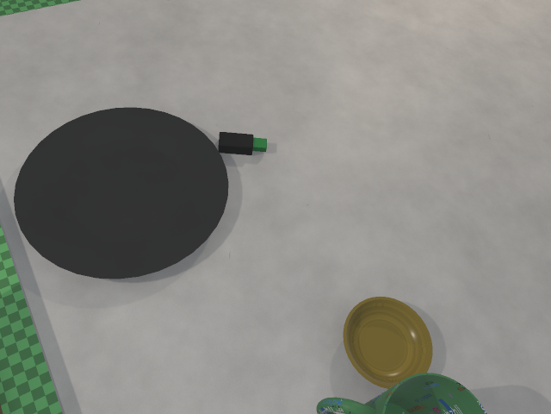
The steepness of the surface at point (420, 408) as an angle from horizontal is 89°.
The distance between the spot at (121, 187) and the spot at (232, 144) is 5.1 inches.
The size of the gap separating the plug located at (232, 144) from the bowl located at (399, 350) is 8.1 inches.
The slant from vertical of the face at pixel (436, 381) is 1°.
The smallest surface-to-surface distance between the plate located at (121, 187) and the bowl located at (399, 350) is 6.1 inches.
